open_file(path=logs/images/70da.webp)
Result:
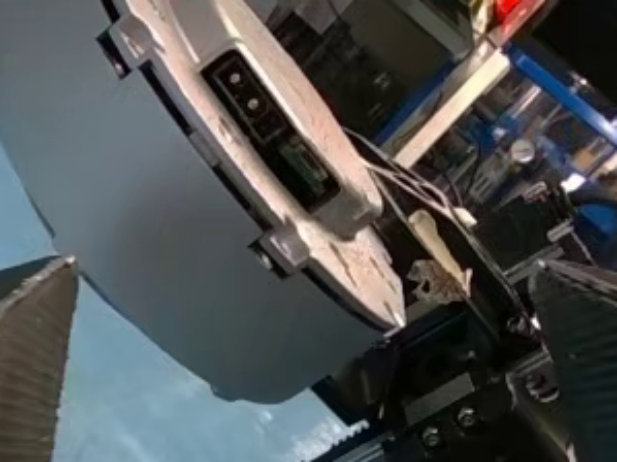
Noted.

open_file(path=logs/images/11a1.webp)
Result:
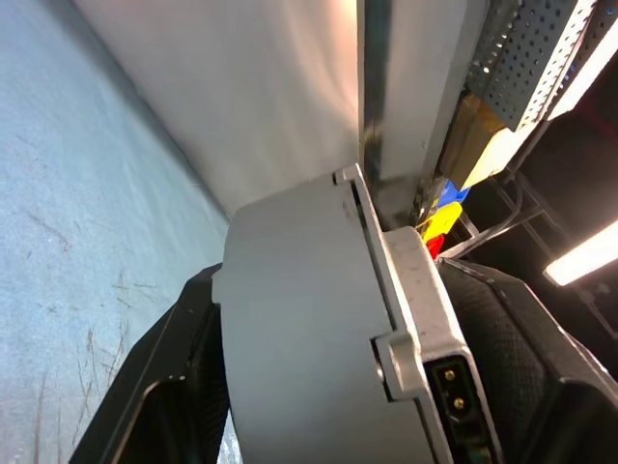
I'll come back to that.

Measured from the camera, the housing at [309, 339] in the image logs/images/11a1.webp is 2.5 inches away.
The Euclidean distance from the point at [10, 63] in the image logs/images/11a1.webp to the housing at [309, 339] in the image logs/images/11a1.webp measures 12.0 inches.
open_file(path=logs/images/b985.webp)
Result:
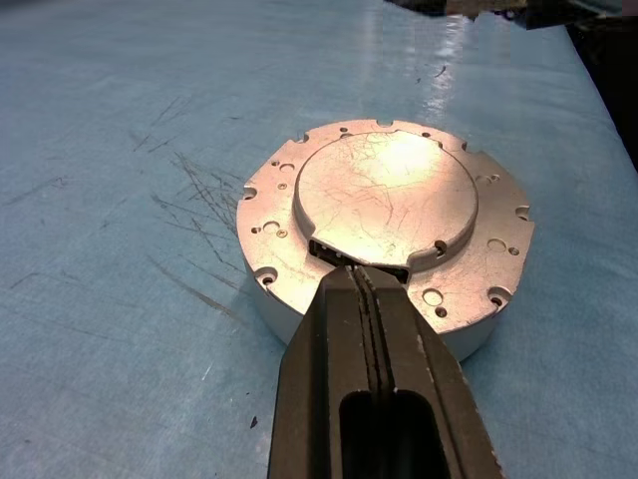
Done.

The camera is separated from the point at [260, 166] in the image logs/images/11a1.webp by 33.8 inches.
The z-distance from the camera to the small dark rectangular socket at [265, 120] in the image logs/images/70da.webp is 4.7 inches.
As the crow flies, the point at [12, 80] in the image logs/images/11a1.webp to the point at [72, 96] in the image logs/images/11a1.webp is 3.4 inches.
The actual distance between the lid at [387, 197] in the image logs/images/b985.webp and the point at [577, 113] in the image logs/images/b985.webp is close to 8.5 inches.
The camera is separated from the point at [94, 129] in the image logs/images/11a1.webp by 13.4 inches.
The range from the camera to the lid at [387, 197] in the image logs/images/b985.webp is 4.9 inches.
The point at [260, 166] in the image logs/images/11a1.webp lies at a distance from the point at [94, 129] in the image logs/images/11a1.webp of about 20.8 inches.
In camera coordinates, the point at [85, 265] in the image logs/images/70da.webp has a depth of 4.3 inches.
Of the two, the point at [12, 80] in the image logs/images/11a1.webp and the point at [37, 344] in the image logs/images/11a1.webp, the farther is the point at [12, 80] in the image logs/images/11a1.webp.
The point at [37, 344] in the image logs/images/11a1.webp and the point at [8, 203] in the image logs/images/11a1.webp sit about 2.9 inches from each other.
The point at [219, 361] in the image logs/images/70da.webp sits 4.5 inches from the camera.
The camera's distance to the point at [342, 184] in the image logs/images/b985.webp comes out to 5.1 inches.
